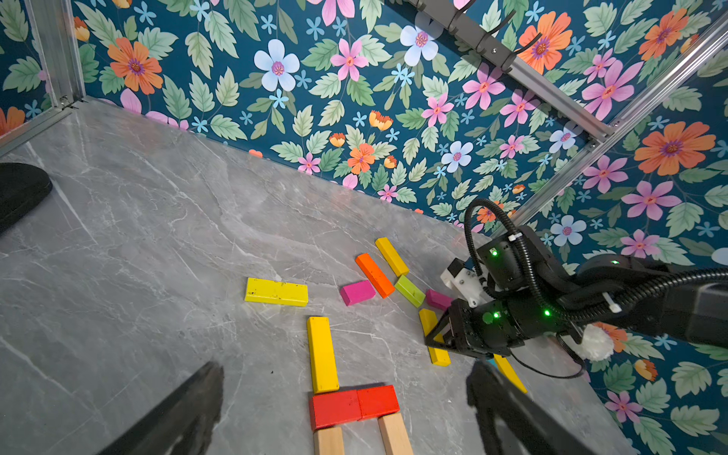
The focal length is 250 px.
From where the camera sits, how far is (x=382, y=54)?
1.710ft

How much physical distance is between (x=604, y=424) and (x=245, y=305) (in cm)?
72.3

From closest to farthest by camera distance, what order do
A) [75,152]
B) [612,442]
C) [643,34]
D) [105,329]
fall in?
[105,329]
[75,152]
[612,442]
[643,34]

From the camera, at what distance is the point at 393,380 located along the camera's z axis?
0.373 m

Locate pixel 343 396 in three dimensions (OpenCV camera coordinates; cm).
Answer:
(-1.0, 19.3, 31.2)

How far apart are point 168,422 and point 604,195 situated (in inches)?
36.95

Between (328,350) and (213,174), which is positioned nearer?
(328,350)

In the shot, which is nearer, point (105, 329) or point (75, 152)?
point (105, 329)

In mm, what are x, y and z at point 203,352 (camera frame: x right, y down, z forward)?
(-169, 133, 291)

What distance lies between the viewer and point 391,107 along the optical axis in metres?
0.590

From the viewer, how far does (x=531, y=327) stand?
1.029 ft

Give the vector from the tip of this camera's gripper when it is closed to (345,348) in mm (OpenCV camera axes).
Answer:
(-10, 113, 276)

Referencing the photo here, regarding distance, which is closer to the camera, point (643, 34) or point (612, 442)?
point (612, 442)

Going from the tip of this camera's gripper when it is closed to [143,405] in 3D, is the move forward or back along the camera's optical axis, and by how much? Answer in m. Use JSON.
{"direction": "forward", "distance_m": 0.146}

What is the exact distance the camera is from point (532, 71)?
53.8 centimetres

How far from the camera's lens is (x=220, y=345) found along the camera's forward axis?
30.3cm

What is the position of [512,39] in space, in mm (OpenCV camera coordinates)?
(331, -365, 524)

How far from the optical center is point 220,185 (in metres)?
0.477

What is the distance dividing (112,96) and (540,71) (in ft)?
2.981

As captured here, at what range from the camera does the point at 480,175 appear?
734 mm

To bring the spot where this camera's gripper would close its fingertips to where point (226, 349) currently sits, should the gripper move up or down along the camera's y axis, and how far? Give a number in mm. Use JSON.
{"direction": "down", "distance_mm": 84}

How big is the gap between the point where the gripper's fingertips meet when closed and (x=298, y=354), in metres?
0.273

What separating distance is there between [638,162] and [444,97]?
0.505 meters

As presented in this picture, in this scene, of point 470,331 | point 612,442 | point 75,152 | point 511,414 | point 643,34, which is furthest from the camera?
point 643,34

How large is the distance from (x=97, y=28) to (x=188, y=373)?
0.575 meters

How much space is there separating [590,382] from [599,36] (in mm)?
736

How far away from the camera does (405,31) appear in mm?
500
